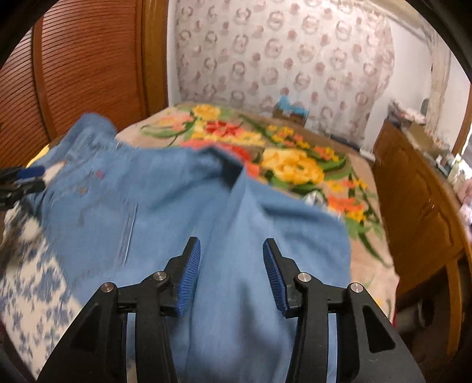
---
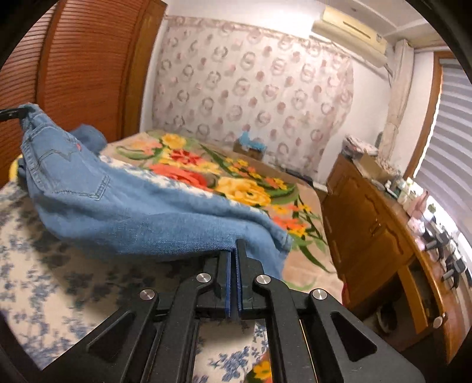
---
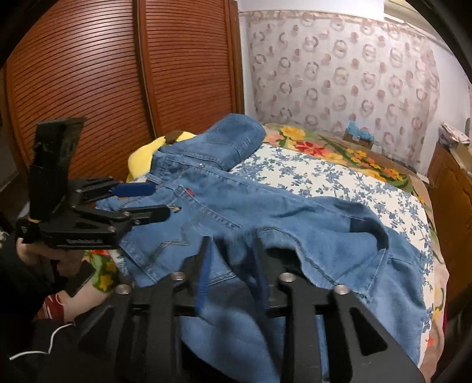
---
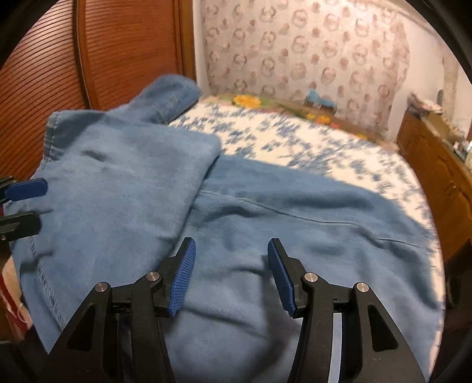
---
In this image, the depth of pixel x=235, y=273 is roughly 11.6 cm.
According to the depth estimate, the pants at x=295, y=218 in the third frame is 25.3 cm from the camera.
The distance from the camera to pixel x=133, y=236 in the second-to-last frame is 23.3 cm.
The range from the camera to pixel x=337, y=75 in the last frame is 130.5 cm.
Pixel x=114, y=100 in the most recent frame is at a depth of 69.7 cm.
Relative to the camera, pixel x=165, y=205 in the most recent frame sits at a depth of 14.2 cm.
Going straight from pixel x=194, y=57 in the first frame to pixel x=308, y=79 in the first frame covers 124.1 cm.
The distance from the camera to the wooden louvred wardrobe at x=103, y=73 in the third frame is 53.6 cm.
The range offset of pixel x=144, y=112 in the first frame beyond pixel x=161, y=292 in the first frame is 106.9 cm.
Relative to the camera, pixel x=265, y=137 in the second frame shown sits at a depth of 195.3 cm.
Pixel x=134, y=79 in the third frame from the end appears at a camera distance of 156.4 cm.
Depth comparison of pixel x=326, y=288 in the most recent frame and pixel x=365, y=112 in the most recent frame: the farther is pixel x=365, y=112 in the most recent frame.
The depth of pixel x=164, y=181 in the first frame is 21.4 cm.
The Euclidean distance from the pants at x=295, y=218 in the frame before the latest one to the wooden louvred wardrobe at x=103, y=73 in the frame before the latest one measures 94.1 cm.
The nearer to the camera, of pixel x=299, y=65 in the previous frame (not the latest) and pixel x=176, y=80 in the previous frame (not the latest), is pixel x=176, y=80 in the previous frame (not the latest).
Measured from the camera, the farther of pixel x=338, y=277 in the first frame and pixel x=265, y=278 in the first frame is pixel x=338, y=277 in the first frame.
